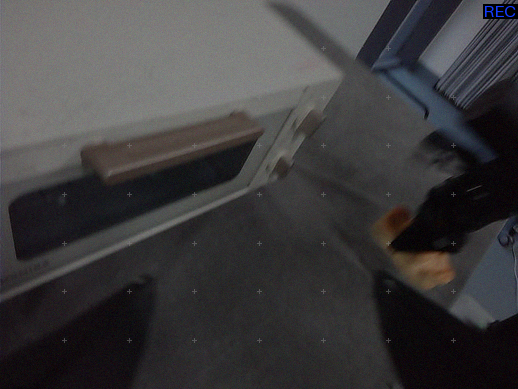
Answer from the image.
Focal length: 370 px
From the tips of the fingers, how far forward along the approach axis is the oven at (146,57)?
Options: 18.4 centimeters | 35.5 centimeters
18.4 centimeters
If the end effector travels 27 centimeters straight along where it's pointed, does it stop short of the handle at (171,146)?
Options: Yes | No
No
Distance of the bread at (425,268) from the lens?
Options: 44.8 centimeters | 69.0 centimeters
44.8 centimeters
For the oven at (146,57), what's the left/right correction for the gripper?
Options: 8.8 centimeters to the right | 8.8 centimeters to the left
8.8 centimeters to the left
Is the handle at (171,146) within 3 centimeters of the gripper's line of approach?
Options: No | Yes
No
